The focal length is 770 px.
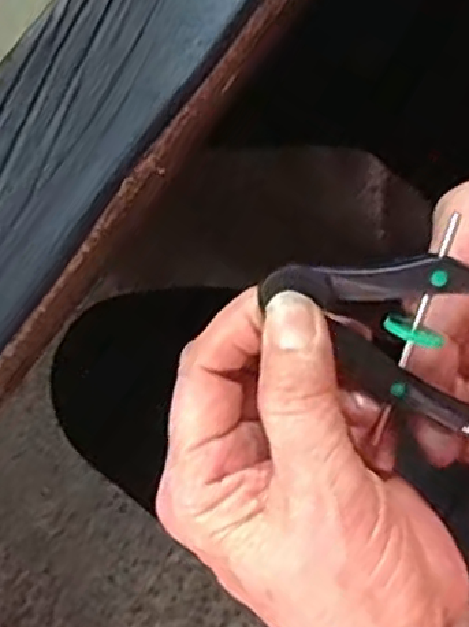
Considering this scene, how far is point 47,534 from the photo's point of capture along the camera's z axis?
849 millimetres

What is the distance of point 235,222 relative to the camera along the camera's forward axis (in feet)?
2.839

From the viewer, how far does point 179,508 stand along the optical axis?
0.225 metres

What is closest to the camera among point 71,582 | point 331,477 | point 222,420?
point 331,477

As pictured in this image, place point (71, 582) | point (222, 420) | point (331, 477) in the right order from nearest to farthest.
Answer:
point (331, 477) → point (222, 420) → point (71, 582)

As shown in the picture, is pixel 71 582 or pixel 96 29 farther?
pixel 71 582

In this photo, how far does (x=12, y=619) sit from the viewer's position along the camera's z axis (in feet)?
2.704

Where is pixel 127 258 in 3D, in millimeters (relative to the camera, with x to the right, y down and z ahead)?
(-121, -64, 864)

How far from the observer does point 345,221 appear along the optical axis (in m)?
0.879

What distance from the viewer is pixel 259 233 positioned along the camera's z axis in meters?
0.869

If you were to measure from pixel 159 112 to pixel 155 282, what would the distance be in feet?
2.197

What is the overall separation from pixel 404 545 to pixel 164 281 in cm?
68.6

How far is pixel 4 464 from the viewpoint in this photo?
0.847 meters

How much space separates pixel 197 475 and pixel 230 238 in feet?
2.175

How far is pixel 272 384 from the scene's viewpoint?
21.2 centimetres

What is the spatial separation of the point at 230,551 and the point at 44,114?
130 millimetres

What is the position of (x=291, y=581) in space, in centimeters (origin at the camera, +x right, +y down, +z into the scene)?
(1.4, 6.8, 20.6)

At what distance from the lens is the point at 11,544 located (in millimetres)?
843

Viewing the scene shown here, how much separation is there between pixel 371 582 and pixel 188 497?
0.054 meters

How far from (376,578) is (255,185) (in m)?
0.693

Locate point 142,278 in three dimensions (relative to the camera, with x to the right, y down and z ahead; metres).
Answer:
(-0.104, -0.041, 0.870)

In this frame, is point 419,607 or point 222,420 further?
point 222,420
